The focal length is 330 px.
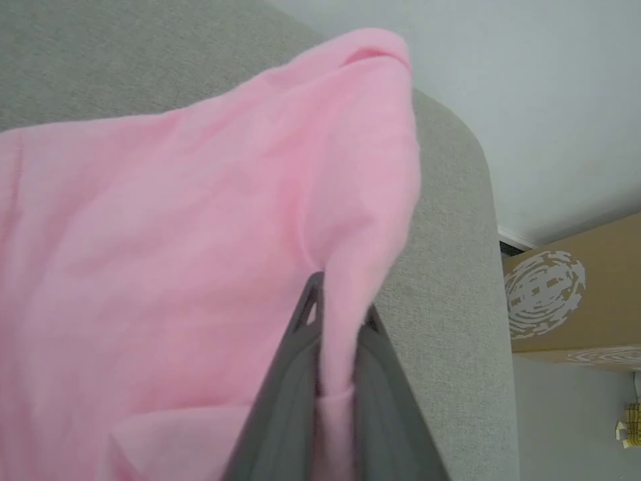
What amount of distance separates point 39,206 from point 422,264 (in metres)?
0.231

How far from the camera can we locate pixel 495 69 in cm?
44.1

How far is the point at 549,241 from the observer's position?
2.644 ft

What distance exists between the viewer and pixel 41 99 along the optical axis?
0.554 feet

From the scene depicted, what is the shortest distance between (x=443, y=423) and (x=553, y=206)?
661mm

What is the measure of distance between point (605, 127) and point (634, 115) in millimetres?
40

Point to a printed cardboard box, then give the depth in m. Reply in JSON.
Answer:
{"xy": [638, 280], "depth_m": 0.552}

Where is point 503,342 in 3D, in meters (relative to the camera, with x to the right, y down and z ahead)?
(0.157, 0.088, 0.276)

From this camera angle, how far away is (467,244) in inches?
11.76

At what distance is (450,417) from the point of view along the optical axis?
8.72 inches

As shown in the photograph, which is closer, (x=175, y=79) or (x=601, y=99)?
(x=175, y=79)

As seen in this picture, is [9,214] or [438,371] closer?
[9,214]

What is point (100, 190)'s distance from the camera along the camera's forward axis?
13.8cm

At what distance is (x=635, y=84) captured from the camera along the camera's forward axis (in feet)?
1.370

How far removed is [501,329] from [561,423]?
0.707 metres

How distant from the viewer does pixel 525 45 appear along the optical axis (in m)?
0.404

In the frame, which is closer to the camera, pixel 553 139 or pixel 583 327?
pixel 553 139

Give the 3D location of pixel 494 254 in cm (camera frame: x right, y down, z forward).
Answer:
(17.1, 1.4, 31.7)
